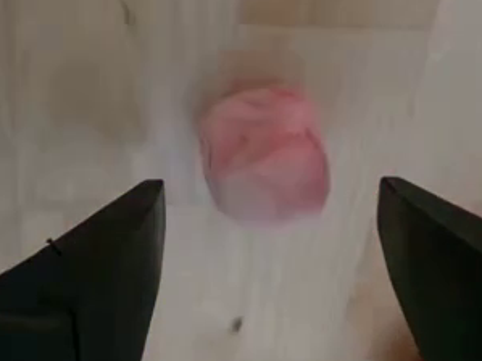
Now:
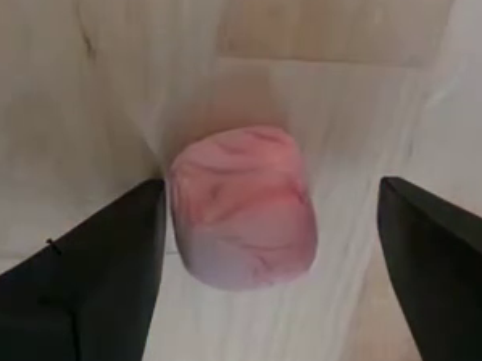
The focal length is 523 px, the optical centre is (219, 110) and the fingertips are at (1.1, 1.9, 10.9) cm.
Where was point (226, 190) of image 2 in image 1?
[251, 139]
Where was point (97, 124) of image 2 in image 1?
[134, 86]
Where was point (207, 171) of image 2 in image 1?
[233, 123]
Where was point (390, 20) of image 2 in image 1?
out of view
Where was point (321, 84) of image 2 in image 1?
[332, 46]
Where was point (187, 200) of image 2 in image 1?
[217, 148]
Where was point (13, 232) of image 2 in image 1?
[62, 184]
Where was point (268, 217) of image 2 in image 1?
[287, 162]
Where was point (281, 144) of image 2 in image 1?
[298, 99]
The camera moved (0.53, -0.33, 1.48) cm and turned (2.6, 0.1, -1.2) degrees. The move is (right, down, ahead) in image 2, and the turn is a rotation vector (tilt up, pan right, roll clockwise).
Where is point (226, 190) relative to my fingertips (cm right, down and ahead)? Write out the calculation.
In image 1: (251, 139)
Lens distortion: small
With the camera's turn undone = (251, 139) rotated by (-2.6, -0.1, 1.2) degrees = (249, 164)
Parallax in y = 164 - 190 = -26 px
Pixels from centre = 164 - 110 = 54 px
Depth = (focal length * move down - pixels from centre * move ahead) / parallax = (523 * (-0.33) - 54 * 1.48) / (-26) = (-172.59 - 79.92) / (-26) = -252.51 / (-26) = 9.7 cm
Right of the camera = (x - centre x) * depth / focal length = (226 - 219) * 9.7 / 523 = 0.1 cm
Down from the camera = (y - centre y) * depth / focal length = (190 - 110) * 9.7 / 523 = 1.5 cm
Offset = (right, down, depth) - fingertips = (0.1, 1.5, 9.7) - (1.1, 1.9, 10.9) = (-1.0, -0.4, -1.2) cm
Would closing now pinch that exact spot? yes
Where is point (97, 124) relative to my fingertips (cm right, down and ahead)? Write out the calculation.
In image 1: (134, 86)
Lens distortion: small
With the camera's turn undone = (134, 86) rotated by (-2.6, -0.1, 1.2) degrees = (133, 108)
Parallax in x = 133 - 97 = 36 px
Pixels from centre = 133 - 219 = -86 px
Depth = (focal length * move right - pixels from centre * move ahead) / parallax = (523 * 0.53 - (-86) * 1.48) / 36 = (277.19 - (-127.28)) / 36 = 404.47 / 36 = 11.2 cm
Right of the camera = (x - centre x) * depth / focal length = (97 - 219) * 11.2 / 523 = -2.6 cm
Down from the camera = (y - centre y) * depth / focal length = (124 - 110) * 11.2 / 523 = 0.3 cm
Offset = (right, down, depth) - fingertips = (-2.6, 0.3, 11.2) - (1.1, 1.9, 10.9) = (-3.7, -1.6, 0.3) cm
Would closing now pinch that exact spot? maybe
